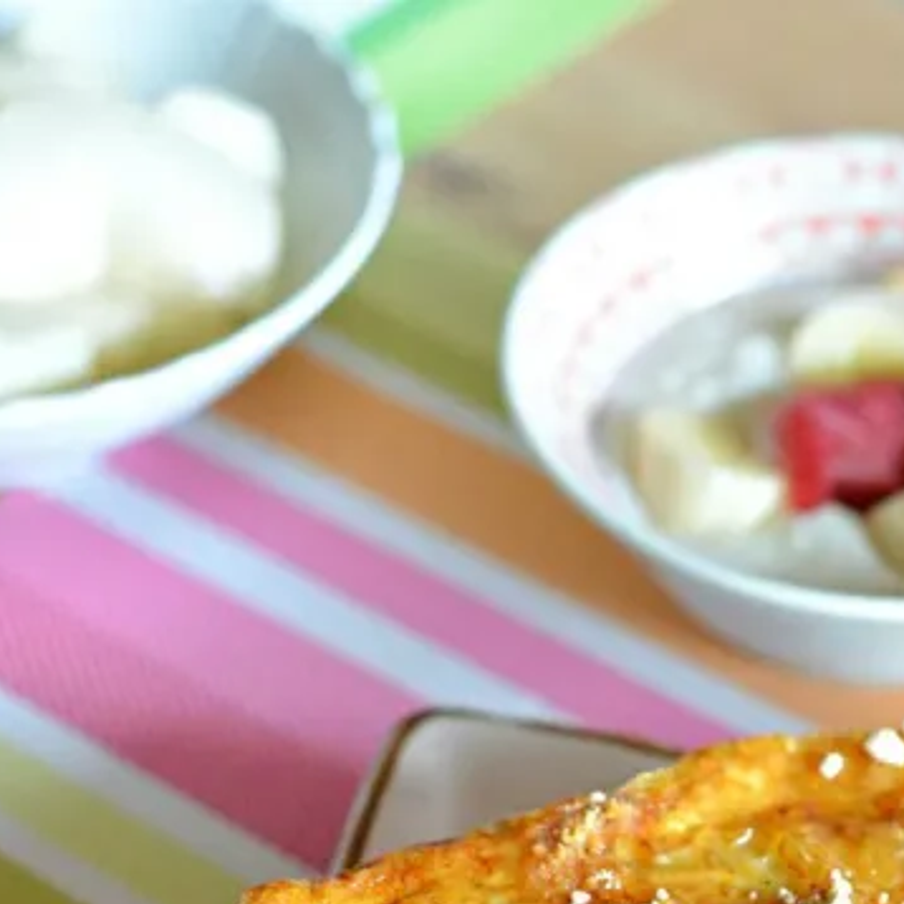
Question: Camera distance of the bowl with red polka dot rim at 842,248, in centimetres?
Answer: 55.9 centimetres

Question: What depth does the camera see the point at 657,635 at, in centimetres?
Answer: 51.8 centimetres

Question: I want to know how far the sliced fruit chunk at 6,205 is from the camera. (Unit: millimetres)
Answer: 488 millimetres

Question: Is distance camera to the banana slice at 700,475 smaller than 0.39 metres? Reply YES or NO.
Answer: NO

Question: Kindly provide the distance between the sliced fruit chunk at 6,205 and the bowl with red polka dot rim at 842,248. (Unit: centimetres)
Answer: 14.0 centimetres

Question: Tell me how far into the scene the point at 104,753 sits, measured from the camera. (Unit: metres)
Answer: 0.493 metres

